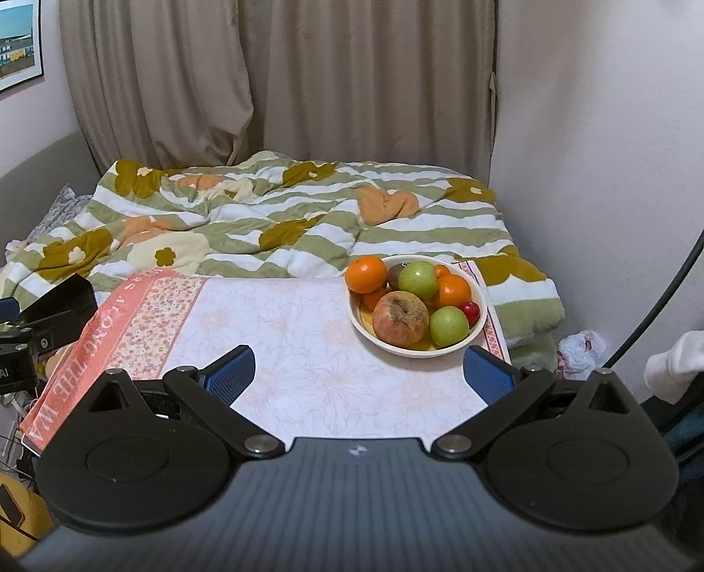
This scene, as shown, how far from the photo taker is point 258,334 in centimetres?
44.5

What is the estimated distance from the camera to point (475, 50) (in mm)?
1139

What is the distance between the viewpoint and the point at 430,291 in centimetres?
42.5

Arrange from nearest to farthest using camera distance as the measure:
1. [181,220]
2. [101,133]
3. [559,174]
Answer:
1. [559,174]
2. [181,220]
3. [101,133]

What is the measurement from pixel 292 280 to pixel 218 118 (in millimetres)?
1128

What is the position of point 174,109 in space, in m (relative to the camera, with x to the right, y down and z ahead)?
(-0.852, -0.763, 1.225)

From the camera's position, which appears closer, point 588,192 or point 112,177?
point 588,192

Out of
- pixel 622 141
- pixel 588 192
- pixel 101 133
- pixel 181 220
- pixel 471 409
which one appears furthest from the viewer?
pixel 101 133

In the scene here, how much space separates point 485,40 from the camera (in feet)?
3.513

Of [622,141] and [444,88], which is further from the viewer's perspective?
[444,88]

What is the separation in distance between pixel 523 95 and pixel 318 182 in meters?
0.869

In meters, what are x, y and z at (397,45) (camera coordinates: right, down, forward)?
(0.176, -0.987, 1.168)

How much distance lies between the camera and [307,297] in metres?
0.503

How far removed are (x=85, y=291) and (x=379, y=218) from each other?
38.79 inches

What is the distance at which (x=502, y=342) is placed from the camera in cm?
40.9

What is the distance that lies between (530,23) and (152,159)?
181.0 cm

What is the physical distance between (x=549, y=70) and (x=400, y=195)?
689mm

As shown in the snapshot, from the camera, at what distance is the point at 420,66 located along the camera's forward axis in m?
1.229

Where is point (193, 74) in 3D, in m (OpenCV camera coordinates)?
(-0.724, -0.881, 1.131)

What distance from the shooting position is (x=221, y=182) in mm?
1198

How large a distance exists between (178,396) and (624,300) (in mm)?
873

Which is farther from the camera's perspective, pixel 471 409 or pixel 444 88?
pixel 444 88

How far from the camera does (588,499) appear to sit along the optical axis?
34 millimetres
